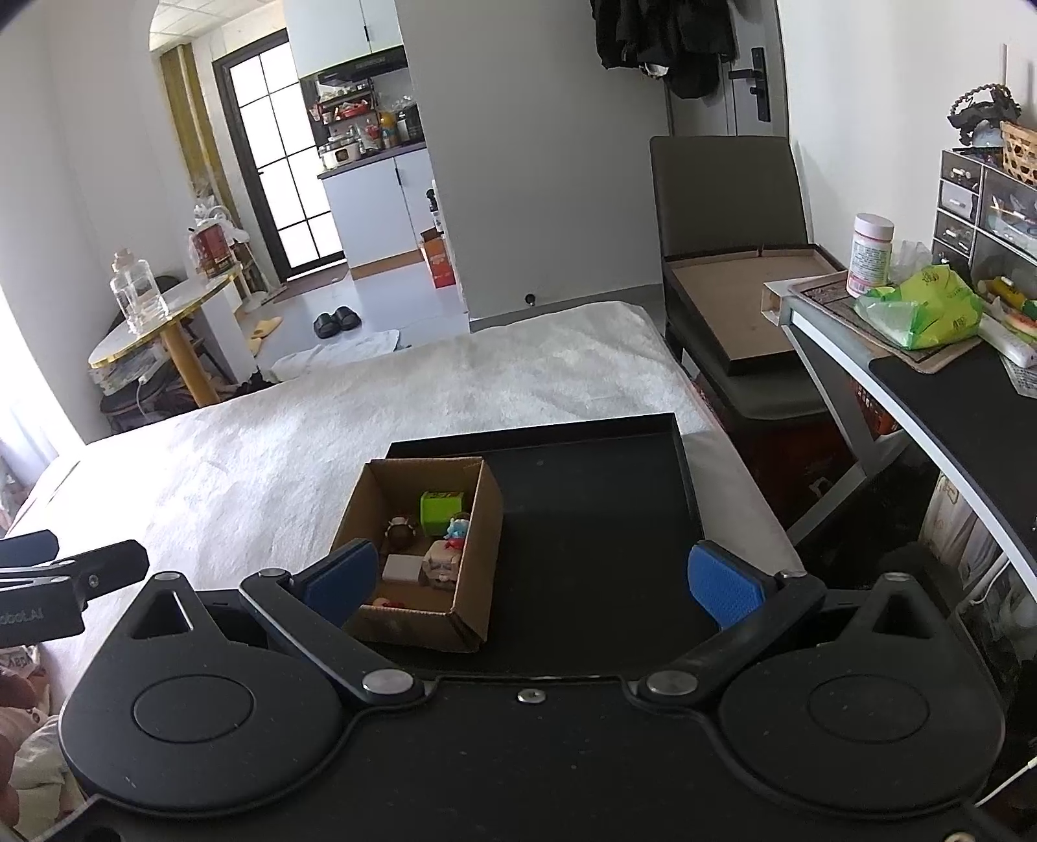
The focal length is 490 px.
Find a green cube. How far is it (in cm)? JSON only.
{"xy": [439, 509], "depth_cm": 48.5}
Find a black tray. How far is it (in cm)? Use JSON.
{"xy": [602, 479], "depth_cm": 54.8}
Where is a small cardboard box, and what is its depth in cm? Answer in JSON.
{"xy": [476, 563], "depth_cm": 41.7}
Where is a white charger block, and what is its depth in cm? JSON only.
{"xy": [401, 570], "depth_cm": 46.6}
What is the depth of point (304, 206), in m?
2.649
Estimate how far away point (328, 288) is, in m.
2.598
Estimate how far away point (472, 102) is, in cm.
127.3
